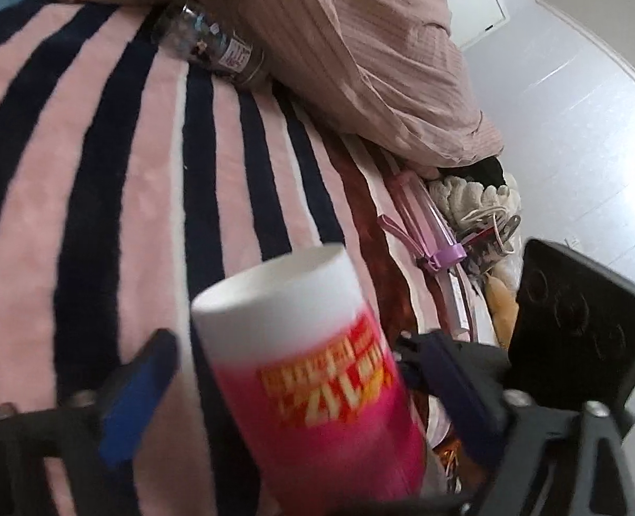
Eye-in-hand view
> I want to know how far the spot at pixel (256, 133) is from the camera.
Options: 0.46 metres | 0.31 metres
0.31 metres
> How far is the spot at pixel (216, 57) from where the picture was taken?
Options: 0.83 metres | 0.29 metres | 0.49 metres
0.29 metres
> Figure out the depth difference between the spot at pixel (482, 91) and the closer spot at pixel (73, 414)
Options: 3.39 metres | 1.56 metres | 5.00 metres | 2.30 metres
2.30 metres
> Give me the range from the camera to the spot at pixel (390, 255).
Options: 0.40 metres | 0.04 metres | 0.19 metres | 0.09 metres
0.40 metres
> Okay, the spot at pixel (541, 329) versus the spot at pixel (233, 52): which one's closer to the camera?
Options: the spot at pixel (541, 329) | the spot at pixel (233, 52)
the spot at pixel (541, 329)
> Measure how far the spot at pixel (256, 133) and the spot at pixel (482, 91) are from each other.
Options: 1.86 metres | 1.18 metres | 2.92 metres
2.92 metres
